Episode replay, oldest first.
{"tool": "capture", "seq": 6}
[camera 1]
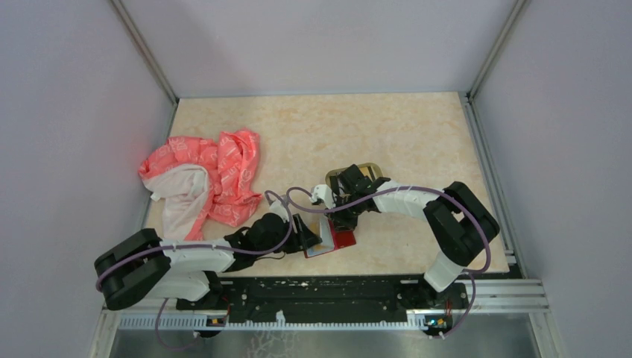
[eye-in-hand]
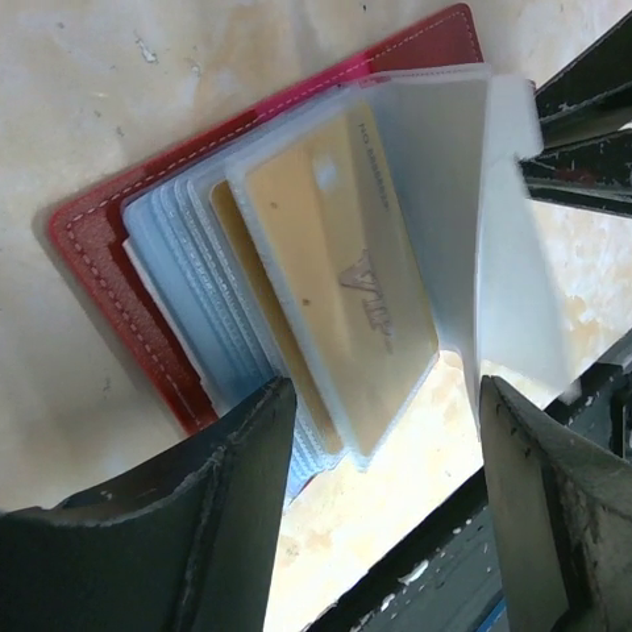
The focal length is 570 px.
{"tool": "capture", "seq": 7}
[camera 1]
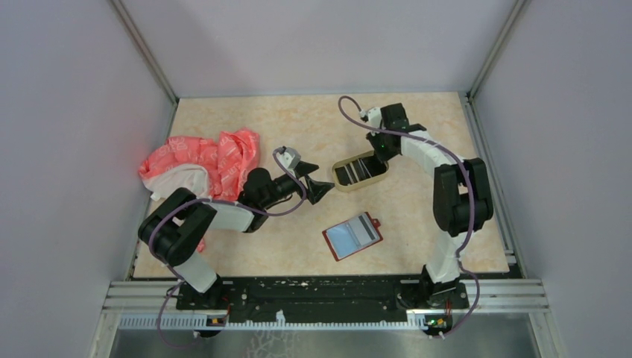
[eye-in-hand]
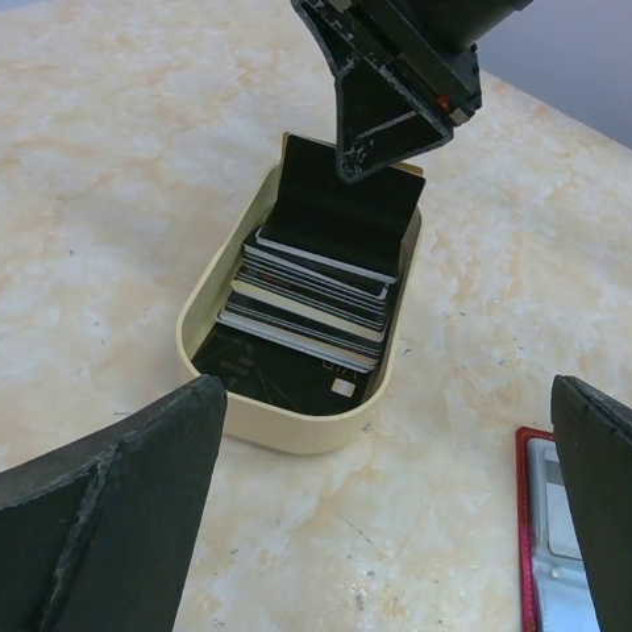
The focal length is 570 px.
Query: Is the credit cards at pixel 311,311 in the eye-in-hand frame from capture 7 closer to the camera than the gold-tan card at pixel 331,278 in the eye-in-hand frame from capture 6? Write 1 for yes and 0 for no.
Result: 0
